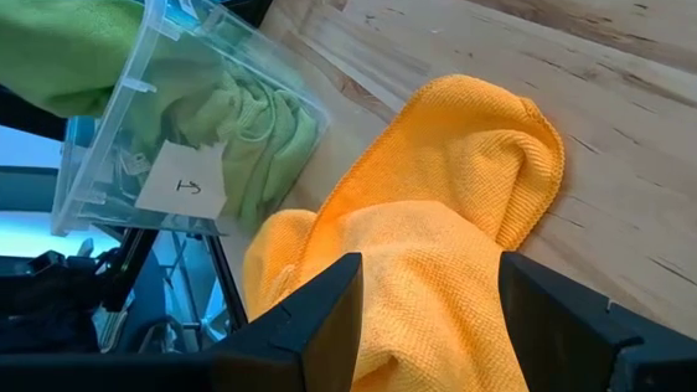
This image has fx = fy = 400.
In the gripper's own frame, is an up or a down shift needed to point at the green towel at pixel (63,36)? Up.
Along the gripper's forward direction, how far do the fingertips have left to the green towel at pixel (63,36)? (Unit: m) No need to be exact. 0.21 metres.
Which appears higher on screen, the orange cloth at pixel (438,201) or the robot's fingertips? The orange cloth at pixel (438,201).
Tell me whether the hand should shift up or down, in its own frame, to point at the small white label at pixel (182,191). Down.
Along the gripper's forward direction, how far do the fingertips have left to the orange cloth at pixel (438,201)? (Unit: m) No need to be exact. 0.13 metres.
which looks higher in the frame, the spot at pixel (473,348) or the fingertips The fingertips.
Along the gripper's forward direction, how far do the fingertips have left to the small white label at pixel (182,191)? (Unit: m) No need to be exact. 0.22 metres.
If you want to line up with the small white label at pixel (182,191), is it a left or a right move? Left.
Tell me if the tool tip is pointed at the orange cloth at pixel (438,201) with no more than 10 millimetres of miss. No.
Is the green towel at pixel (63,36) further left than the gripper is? Yes.
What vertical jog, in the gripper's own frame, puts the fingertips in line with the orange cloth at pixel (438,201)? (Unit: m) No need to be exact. Down: 0.03 metres.
